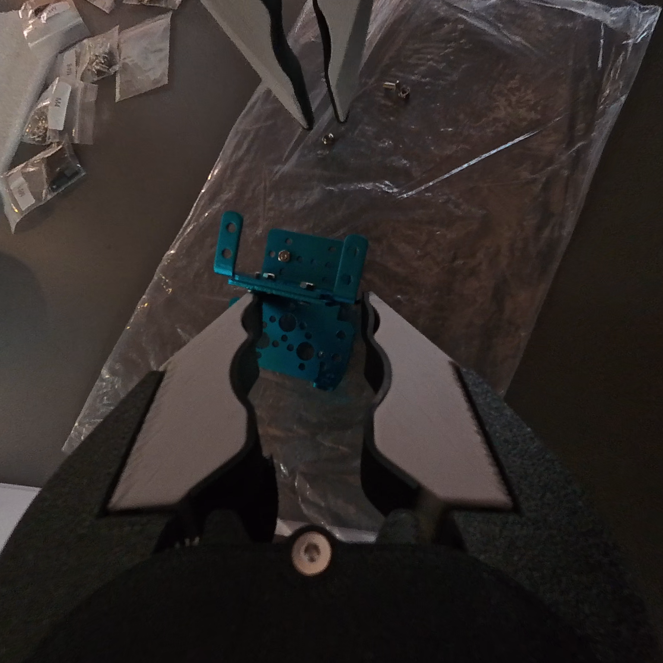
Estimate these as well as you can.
- shallower of the surface at x=120, y=521 and the surface at x=65, y=445: surface at x=120, y=521
- depth at the surface at x=636, y=21 (cm): 16.1
- camera range to the surface at x=256, y=154 (cm): 18.6
- the surface at x=242, y=468 depth value (cm): 6.8
- the surface at x=578, y=60 observed depth (cm): 16.2
- distance from camera to the surface at x=118, y=396 (cm): 17.1
